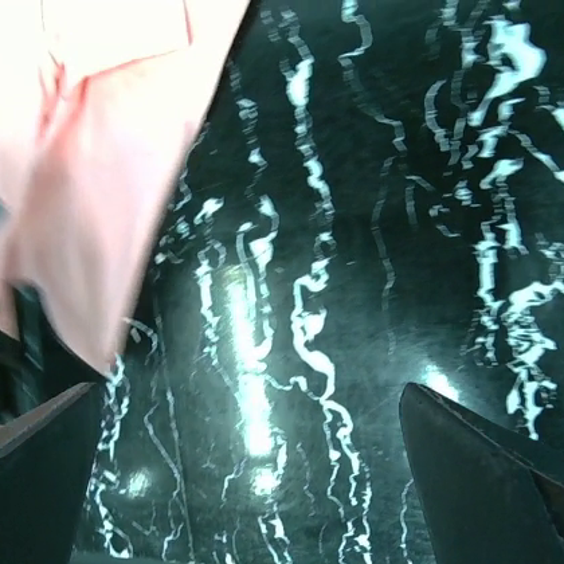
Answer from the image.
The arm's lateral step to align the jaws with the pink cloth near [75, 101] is 13cm left.
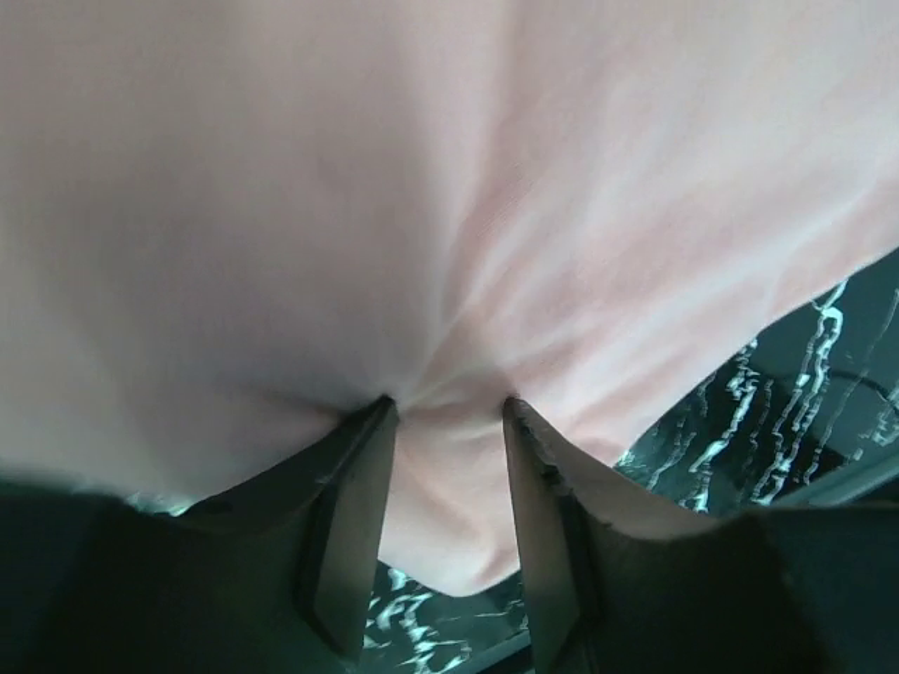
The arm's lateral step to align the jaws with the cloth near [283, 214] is 3cm left.
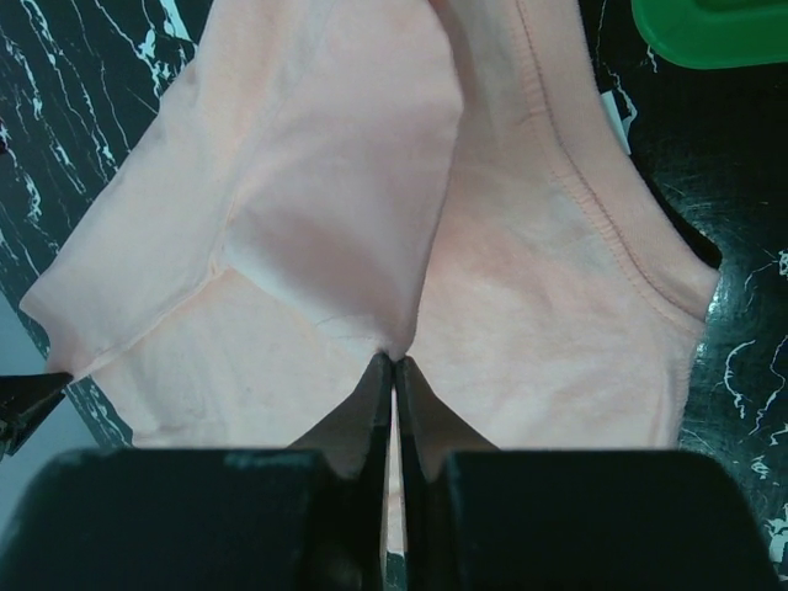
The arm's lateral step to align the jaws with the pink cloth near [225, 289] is 13cm left.
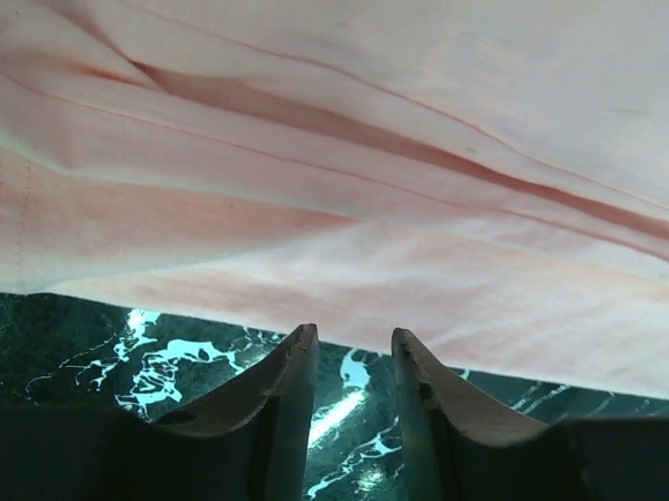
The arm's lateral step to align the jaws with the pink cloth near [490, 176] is 5cm right.
